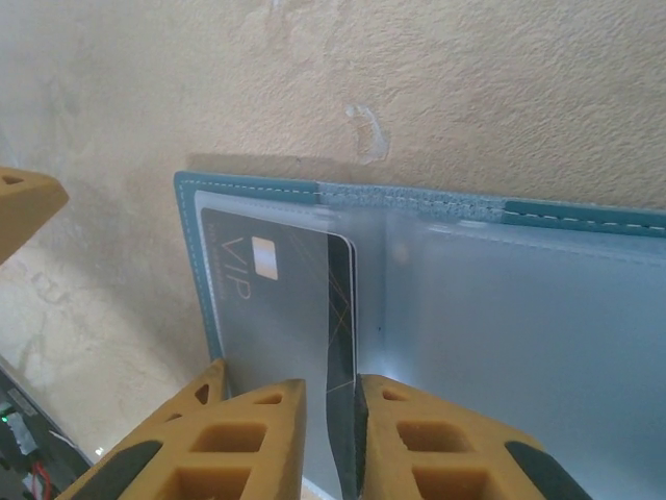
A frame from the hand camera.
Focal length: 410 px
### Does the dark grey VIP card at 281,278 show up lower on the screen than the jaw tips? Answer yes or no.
No.

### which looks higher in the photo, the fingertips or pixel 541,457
In the photo, the fingertips appear higher than pixel 541,457.

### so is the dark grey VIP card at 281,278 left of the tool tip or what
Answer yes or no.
Yes

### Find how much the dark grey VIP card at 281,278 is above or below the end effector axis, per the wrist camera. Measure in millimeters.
Nudge it 16 mm up.

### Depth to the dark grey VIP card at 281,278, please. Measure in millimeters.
The depth is 110 mm.

